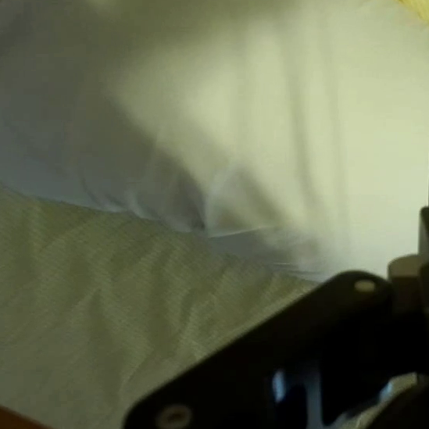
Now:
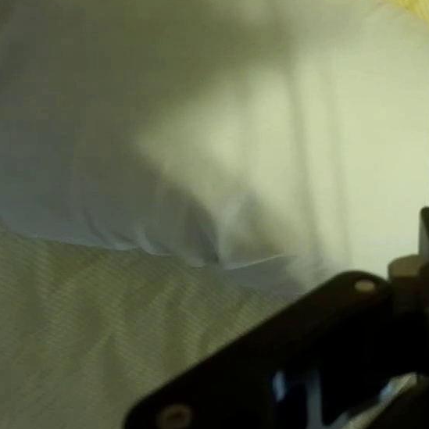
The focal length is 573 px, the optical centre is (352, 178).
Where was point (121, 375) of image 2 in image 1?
[105, 330]
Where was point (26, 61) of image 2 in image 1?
[32, 28]
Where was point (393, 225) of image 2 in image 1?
[372, 205]
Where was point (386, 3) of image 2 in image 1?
out of view
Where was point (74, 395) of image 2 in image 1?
[59, 345]
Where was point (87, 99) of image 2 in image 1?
[88, 68]
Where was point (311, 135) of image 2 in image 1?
[299, 116]
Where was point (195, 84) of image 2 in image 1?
[192, 60]
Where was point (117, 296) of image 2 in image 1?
[105, 255]
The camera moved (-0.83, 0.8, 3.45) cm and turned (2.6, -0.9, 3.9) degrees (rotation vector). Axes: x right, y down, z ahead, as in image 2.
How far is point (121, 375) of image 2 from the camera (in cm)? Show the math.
Match in image 1: (105, 330)
Lens distortion: small
With the camera's turn undone = (105, 330) rotated by (-2.6, 0.9, -3.9) degrees = (124, 373)
Parallax in x = 124 - 121 = 3 px, too small to triangulate
Estimated depth ≈ 88.3 cm
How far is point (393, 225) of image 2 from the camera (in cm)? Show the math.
Match in image 1: (372, 205)
Lens distortion: small
With the camera's turn undone = (372, 205) rotated by (-2.6, 0.9, -3.9) degrees = (384, 229)
Parallax in x = 384 - 393 = -9 px, too small to triangulate
Estimated depth ≈ 66.5 cm
